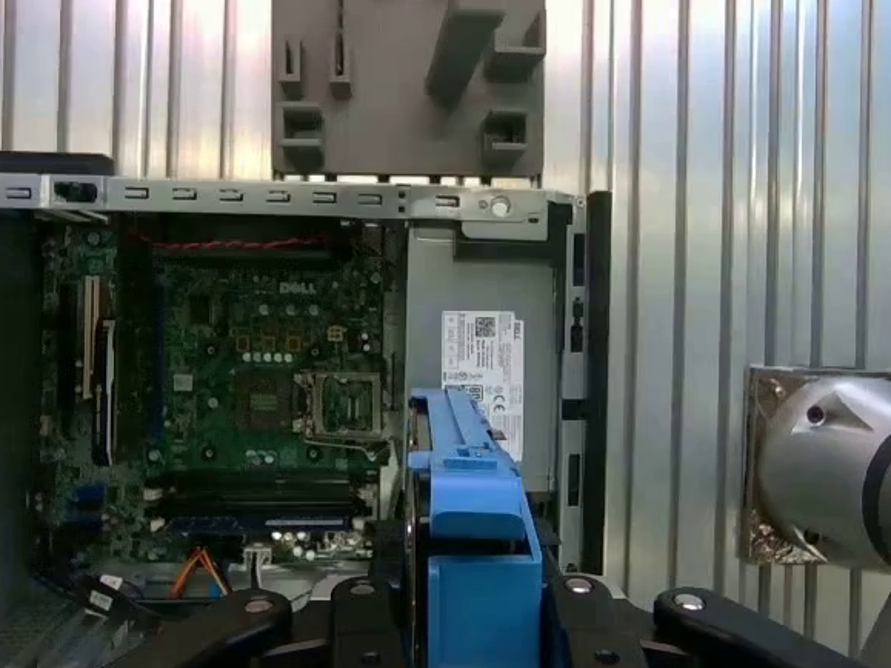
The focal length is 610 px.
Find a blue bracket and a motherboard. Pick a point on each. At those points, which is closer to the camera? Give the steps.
Blue bracket: at (482, 593), depth ≈ 11.4 cm
Motherboard: at (216, 397), depth ≈ 44.2 cm
Compare the depths: 11.4 < 44.2
Answer: blue bracket
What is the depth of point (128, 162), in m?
0.454
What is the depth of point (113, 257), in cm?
43.7
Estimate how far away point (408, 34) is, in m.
0.463
